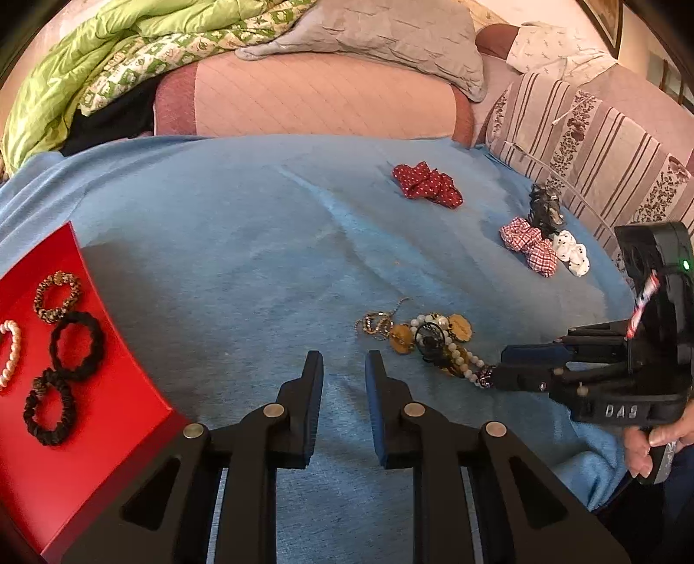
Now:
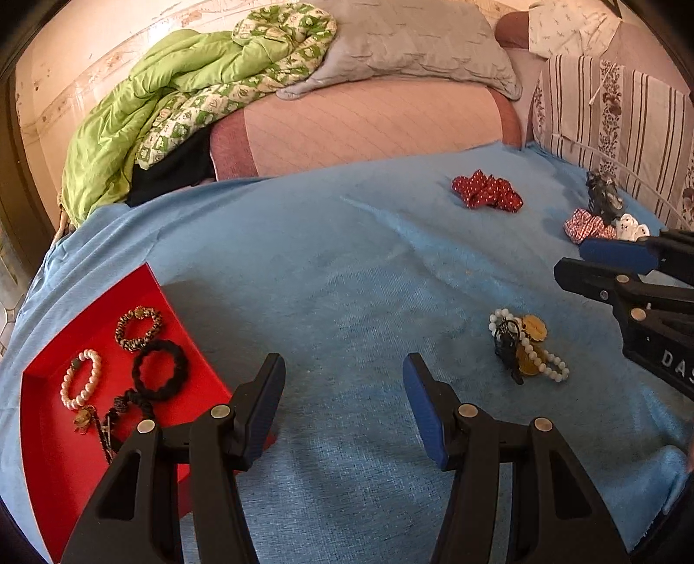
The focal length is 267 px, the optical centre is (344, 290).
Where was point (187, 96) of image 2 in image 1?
[145, 42]
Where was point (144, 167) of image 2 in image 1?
[85, 113]
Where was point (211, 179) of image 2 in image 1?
[149, 133]
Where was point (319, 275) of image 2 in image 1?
[243, 249]
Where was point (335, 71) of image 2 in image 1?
[302, 39]
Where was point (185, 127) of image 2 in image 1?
[135, 74]
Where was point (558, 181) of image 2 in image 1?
[501, 186]
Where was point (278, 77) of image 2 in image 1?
[242, 35]
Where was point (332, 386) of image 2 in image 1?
[251, 372]
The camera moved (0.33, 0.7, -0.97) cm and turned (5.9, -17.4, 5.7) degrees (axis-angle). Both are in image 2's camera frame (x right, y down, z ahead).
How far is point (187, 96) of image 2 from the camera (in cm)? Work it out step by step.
Same point in image 1: (145, 42)
Lens distortion: too large to triangulate
Depth ≈ 43.0 cm
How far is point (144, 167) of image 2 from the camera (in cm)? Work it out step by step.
Same point in image 1: (85, 113)
Lens distortion: too large to triangulate
Depth ≈ 44.9 cm
